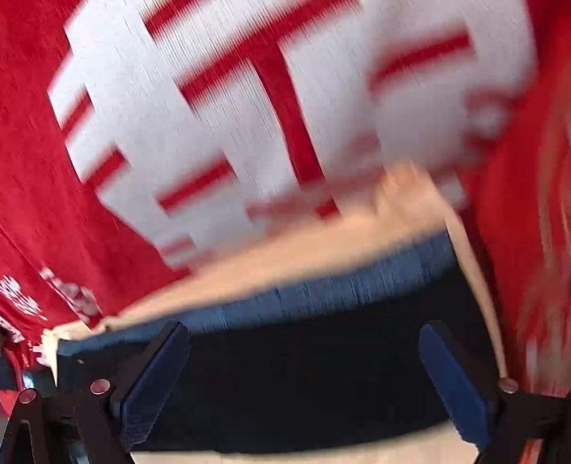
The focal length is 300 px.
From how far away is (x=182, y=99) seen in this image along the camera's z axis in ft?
0.572

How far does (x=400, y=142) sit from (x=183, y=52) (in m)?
0.170

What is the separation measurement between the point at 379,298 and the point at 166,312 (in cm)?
26.7

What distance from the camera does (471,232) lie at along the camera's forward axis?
0.700ft

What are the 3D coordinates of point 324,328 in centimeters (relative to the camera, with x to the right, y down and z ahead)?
(3.3, 8.2, 24.6)

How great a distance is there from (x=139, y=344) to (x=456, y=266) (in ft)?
1.278

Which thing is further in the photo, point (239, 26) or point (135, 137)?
point (135, 137)

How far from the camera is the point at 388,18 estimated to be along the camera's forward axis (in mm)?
137

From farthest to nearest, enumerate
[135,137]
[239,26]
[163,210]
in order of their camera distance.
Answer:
[163,210], [135,137], [239,26]

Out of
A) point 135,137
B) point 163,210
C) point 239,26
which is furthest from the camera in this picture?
point 163,210

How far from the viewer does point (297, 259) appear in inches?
11.09

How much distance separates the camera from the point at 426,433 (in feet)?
0.568

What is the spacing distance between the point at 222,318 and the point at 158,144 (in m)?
0.190

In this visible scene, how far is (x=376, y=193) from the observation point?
260 millimetres

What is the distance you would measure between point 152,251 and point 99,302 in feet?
0.609

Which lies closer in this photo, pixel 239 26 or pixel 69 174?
pixel 239 26

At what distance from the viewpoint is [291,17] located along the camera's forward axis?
5.48 inches

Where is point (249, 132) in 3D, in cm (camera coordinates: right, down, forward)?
(-2.5, -6.8, 19.7)

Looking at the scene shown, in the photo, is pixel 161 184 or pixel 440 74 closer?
pixel 440 74

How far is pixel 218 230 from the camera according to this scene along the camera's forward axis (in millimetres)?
282

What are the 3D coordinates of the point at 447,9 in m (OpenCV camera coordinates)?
(0.097, -0.140, 0.127)

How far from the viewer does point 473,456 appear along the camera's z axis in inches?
5.70

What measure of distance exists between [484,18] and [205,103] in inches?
7.68
